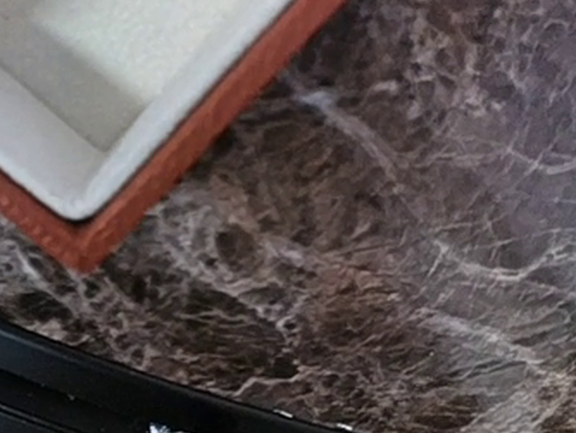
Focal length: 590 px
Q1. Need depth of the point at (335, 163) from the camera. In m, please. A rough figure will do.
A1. 0.08 m

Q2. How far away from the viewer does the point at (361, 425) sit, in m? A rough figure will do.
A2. 0.10 m

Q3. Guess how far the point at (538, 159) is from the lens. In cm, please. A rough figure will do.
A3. 9 cm

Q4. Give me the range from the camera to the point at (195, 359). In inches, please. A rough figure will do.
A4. 4 in

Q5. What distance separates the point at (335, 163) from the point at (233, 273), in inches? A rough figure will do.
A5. 1 in

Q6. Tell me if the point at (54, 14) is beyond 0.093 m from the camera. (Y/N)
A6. N

